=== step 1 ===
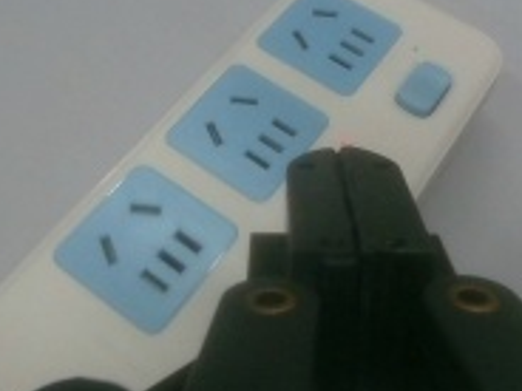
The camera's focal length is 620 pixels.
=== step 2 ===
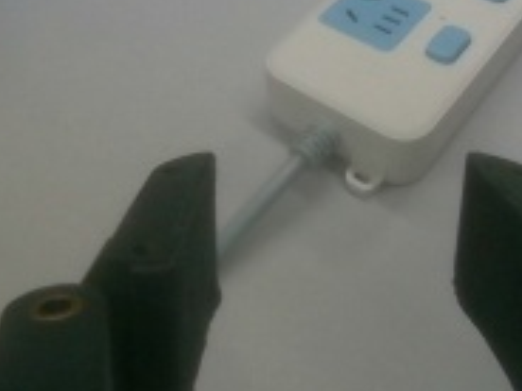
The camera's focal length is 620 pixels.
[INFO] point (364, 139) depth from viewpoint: 219mm
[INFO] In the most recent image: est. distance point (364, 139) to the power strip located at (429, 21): 61mm
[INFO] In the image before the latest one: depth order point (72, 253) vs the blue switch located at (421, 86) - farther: The blue switch located at (421, 86)
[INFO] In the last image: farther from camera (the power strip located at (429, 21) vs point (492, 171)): The power strip located at (429, 21)
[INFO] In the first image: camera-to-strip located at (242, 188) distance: 166mm
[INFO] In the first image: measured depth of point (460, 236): 194mm
